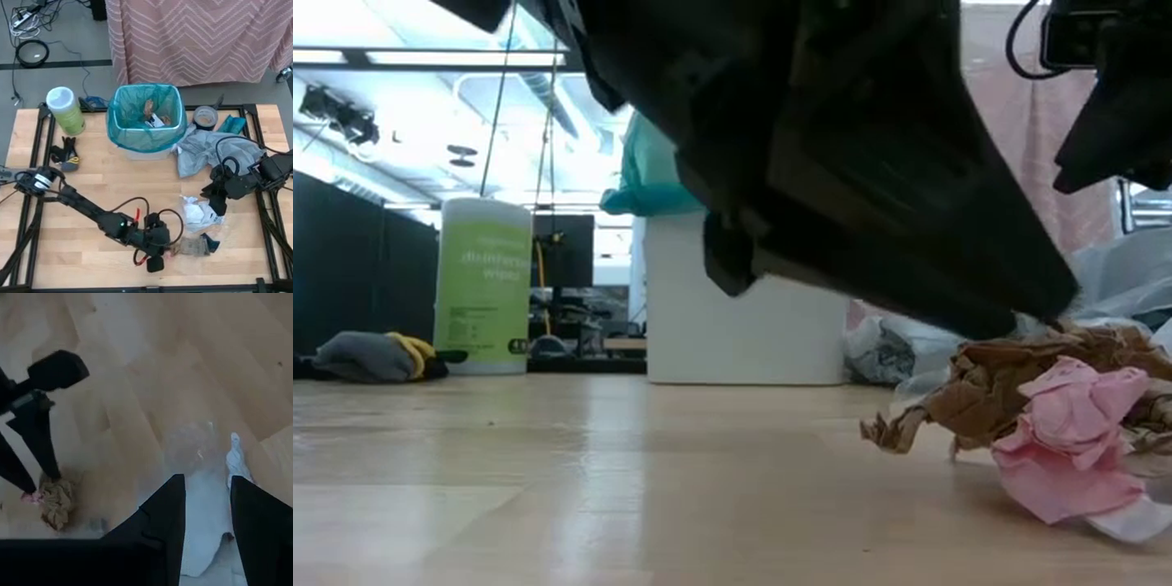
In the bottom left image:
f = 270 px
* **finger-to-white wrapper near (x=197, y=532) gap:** 11.8 centimeters
